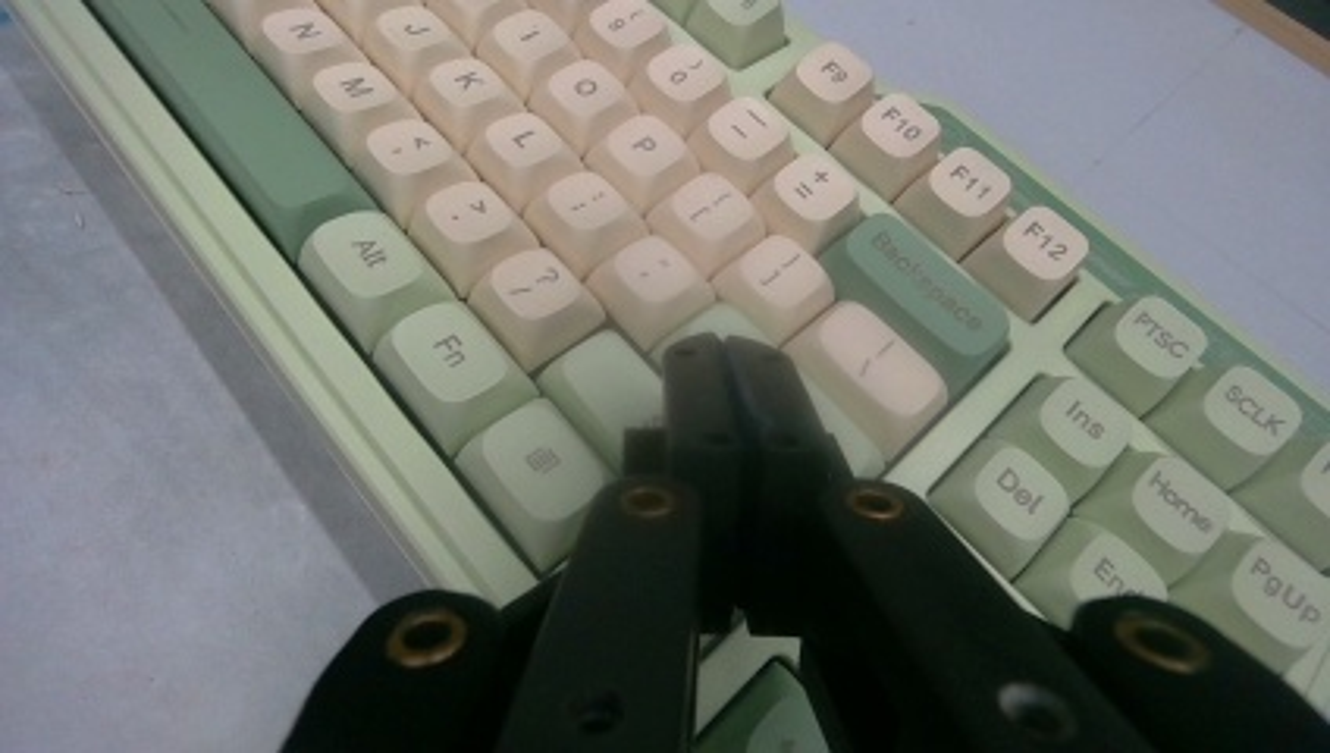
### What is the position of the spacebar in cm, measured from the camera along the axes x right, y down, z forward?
(-6.5, -3.5, 11.9)

